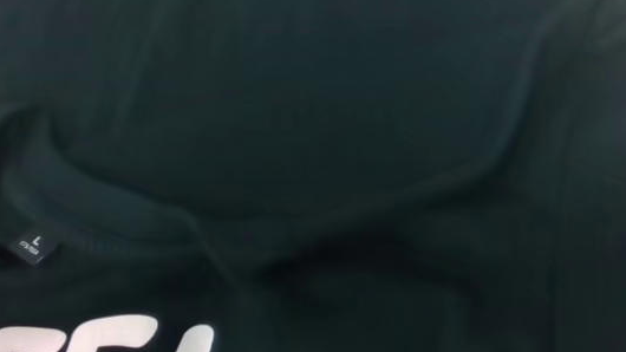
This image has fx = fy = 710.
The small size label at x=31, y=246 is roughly 1.5 centimetres across.
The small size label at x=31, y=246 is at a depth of 31.8 centimetres.
